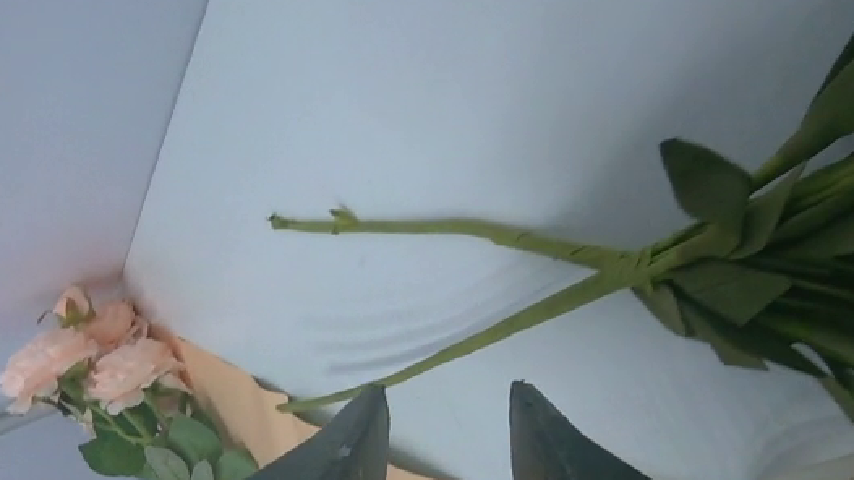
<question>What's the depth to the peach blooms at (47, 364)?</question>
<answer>17.6 inches</answer>
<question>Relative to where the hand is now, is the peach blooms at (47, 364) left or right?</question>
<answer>Left</answer>
